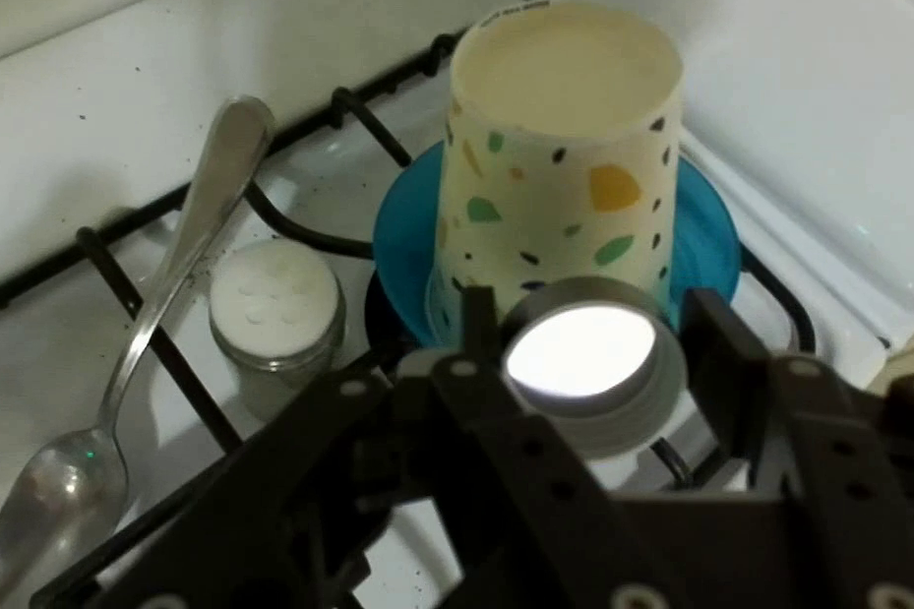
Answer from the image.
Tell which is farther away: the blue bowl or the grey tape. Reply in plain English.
Comparing the grey tape and the blue bowl, the more distant object is the blue bowl.
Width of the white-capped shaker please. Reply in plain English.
To fit around the white-capped shaker, the fingers should spread 4.4 cm.
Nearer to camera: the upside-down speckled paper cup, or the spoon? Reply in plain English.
Between the upside-down speckled paper cup and the spoon, the one more in the foreground is the upside-down speckled paper cup.
